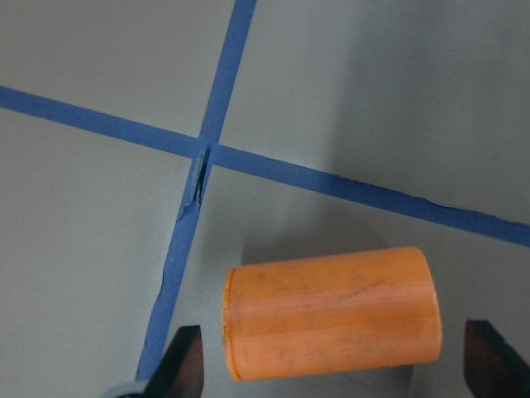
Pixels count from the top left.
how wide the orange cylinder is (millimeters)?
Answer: I'd say 44 mm.
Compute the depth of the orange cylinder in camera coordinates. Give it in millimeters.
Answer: Maybe 161 mm.
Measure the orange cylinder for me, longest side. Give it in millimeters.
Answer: That's around 81 mm.
